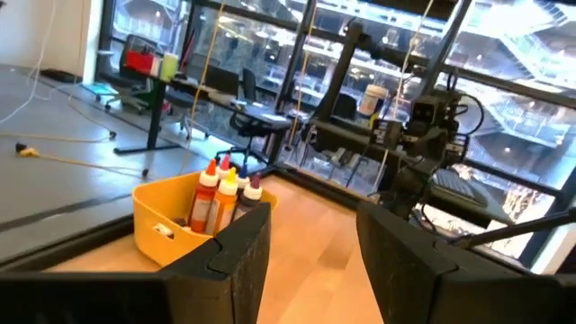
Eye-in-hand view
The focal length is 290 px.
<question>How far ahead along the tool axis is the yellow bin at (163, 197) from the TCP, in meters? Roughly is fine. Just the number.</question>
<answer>0.29</answer>
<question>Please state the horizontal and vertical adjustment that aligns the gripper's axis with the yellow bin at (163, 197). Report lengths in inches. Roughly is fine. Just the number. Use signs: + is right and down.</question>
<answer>-8, 5</answer>
